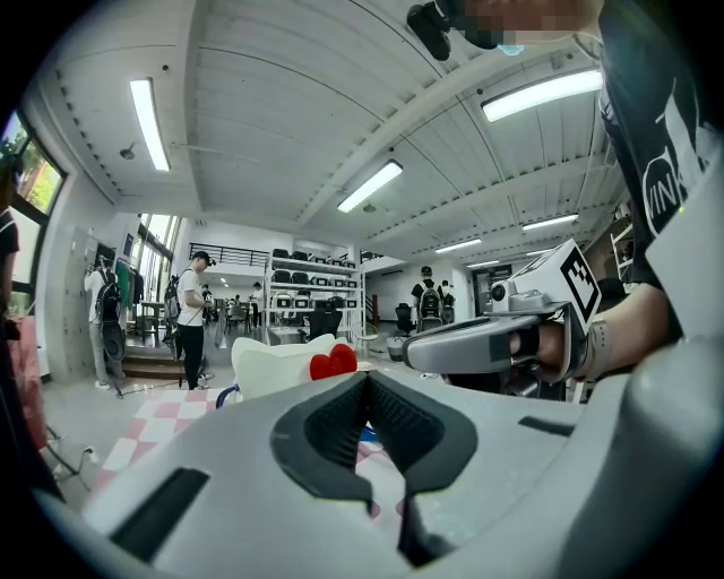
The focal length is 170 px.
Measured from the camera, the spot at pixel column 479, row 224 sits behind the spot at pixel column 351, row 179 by 1.2 m.
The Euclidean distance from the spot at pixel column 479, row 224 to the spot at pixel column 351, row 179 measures 3.1 m.
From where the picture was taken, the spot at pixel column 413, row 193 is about 2.6 m away.
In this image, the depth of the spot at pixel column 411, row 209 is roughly 3.0 m.
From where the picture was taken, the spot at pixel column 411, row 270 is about 4.8 m away.
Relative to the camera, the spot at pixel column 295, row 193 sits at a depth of 2.5 m.
